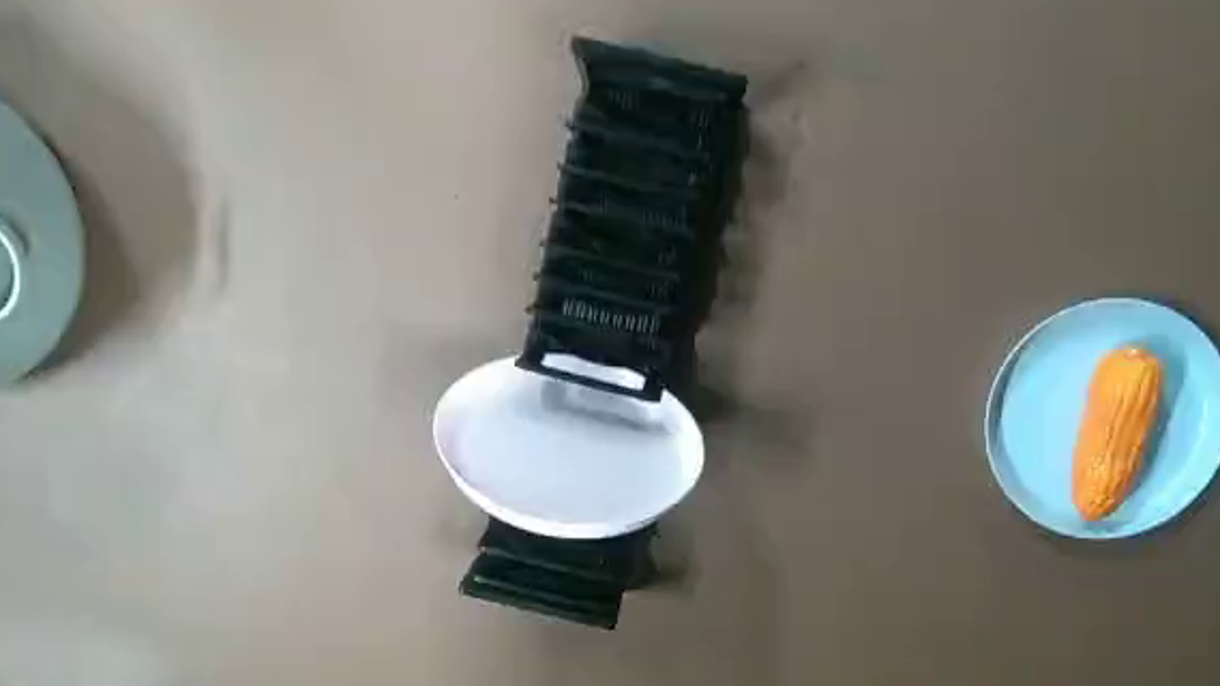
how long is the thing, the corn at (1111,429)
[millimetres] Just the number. 130
